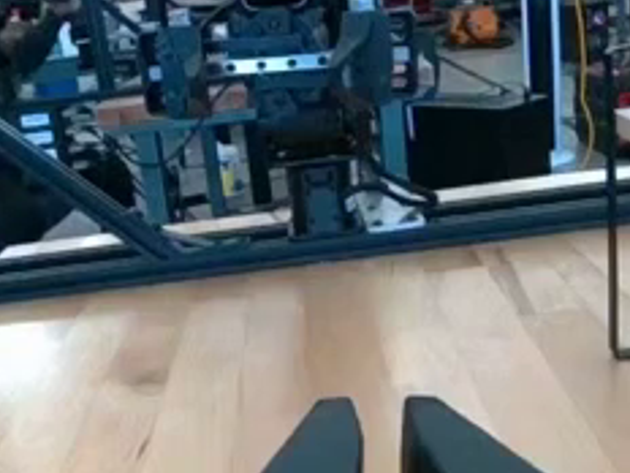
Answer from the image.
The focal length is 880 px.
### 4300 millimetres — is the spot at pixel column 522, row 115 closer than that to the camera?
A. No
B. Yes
B

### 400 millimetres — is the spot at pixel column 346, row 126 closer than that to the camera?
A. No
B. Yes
A

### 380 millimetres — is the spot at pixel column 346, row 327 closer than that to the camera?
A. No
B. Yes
A

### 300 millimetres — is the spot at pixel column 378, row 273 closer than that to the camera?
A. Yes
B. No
B

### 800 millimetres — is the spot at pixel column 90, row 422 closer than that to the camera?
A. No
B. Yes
B

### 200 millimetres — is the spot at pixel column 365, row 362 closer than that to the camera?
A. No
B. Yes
A

